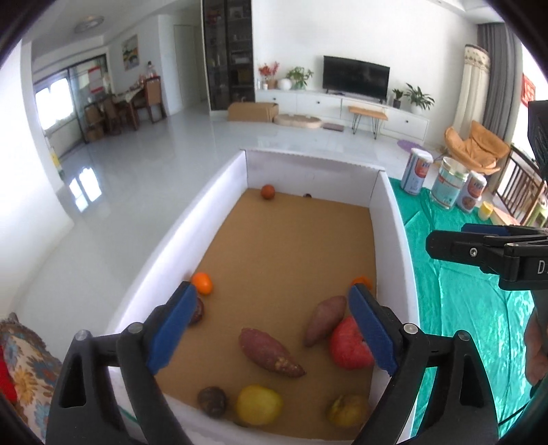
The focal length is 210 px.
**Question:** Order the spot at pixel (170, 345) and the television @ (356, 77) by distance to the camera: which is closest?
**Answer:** The spot at pixel (170, 345)

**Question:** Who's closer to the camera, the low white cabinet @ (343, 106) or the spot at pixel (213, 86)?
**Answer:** The low white cabinet @ (343, 106)

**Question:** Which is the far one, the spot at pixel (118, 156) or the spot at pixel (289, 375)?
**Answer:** The spot at pixel (118, 156)

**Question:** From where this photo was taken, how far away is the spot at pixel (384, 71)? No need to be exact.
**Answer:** 6 feet

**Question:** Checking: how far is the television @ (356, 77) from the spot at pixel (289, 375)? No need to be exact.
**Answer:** 10 feet

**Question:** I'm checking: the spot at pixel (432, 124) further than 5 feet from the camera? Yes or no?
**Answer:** Yes

